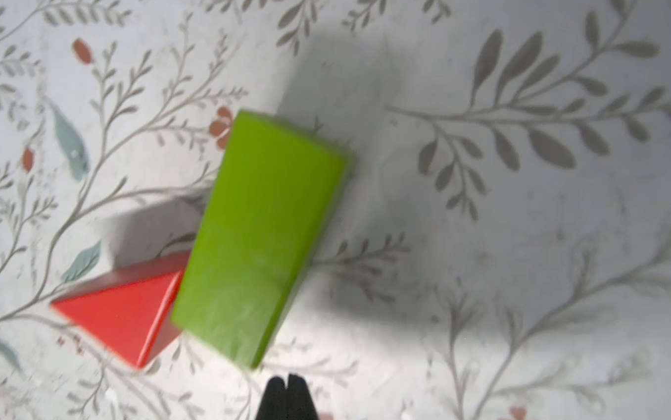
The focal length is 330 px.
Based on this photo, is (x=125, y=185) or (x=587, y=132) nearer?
(x=587, y=132)

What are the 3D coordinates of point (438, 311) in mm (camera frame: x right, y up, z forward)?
(31, -30, 111)

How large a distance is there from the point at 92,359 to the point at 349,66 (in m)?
0.156

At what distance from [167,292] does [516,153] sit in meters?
0.106

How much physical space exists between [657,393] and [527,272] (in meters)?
0.046

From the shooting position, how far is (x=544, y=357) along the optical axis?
10.9 cm

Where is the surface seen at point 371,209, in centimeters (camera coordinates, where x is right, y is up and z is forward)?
(1.1, 0.0, 10.8)

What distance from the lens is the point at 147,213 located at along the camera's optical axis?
11.9cm

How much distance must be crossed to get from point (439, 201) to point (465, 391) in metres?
0.059

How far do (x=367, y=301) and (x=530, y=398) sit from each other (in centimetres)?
5.5

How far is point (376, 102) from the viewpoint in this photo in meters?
0.102

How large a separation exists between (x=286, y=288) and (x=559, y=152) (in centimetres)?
8.1

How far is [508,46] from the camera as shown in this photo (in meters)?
0.096

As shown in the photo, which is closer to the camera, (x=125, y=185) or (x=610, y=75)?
(x=610, y=75)

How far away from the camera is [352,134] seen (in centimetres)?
10.5

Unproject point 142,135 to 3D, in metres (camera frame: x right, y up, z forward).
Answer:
(-0.071, 0.026, 0.114)

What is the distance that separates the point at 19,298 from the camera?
13.6cm

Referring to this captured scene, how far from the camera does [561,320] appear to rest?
107 mm

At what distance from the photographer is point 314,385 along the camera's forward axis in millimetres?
122

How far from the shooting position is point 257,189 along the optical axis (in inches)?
3.23
